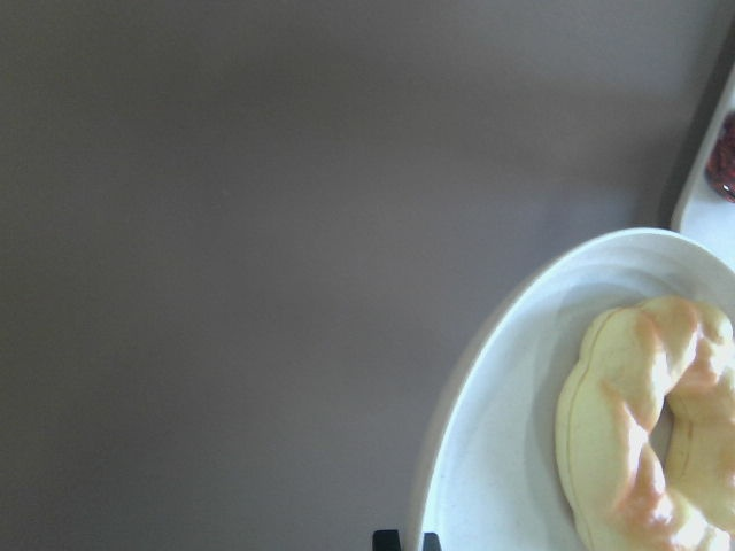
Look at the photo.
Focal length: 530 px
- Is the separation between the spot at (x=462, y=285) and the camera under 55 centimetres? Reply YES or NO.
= YES
